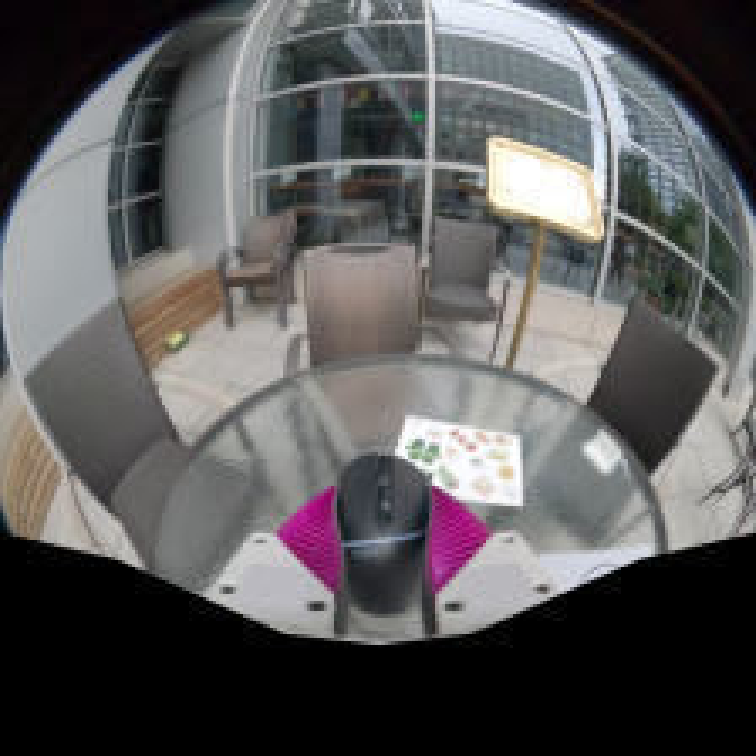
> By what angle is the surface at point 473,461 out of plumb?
about 90 deg
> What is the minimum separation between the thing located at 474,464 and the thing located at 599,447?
about 15 centimeters
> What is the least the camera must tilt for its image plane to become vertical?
about 37 deg
